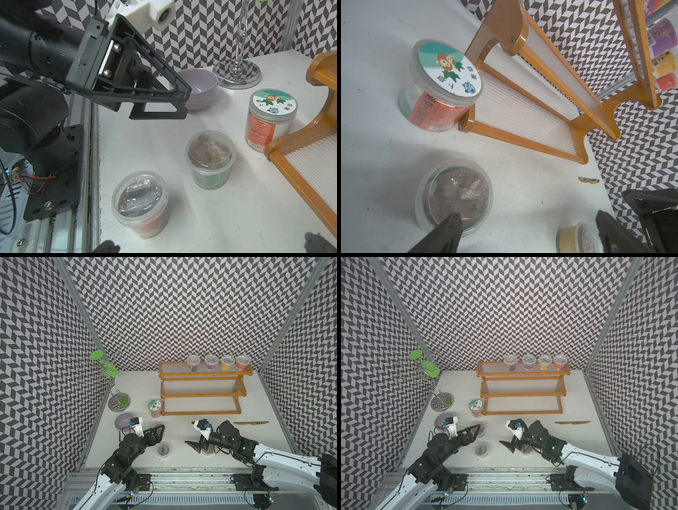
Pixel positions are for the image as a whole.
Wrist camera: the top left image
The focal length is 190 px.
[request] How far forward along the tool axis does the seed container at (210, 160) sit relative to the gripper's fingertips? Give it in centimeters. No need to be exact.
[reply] Measured along the approach axis, the fingertips are short of the seed container at (210, 160) by 18 centimeters.
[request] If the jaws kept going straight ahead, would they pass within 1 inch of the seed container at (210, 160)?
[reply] no
